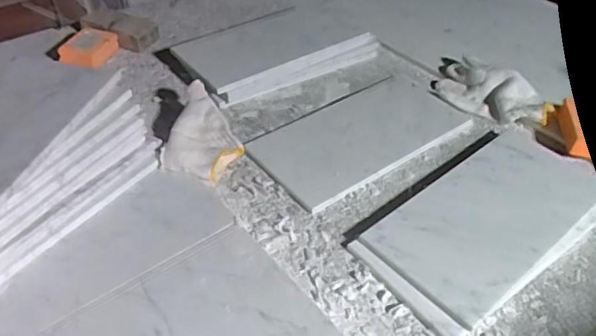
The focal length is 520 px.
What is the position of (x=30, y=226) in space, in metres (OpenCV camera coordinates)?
(-0.289, 0.064, 0.558)

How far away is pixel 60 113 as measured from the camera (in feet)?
1.988

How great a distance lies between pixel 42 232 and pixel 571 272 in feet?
1.938

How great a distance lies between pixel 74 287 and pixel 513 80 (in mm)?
667

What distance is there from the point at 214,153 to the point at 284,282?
0.218 metres

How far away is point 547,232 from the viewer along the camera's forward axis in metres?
0.591

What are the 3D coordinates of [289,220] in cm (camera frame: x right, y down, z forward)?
(-1.1, 6.3, 62.3)

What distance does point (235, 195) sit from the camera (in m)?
0.652

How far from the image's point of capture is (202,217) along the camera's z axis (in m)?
0.613

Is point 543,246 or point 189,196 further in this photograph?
point 189,196

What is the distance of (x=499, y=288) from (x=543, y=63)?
57.4cm

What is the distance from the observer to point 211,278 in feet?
1.786

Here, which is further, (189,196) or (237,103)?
(237,103)

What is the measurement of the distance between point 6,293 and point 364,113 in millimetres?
511

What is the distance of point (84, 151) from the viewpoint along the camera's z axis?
2.001 ft

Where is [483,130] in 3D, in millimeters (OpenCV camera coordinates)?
(275, -56, 763)

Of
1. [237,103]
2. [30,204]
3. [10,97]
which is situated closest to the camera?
[30,204]

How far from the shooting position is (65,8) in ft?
7.725

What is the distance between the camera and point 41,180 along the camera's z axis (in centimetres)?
56.4

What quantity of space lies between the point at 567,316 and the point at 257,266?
0.329 meters

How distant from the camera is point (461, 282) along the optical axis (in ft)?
1.764

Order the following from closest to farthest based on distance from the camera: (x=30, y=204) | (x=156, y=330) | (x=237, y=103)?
(x=156, y=330)
(x=30, y=204)
(x=237, y=103)
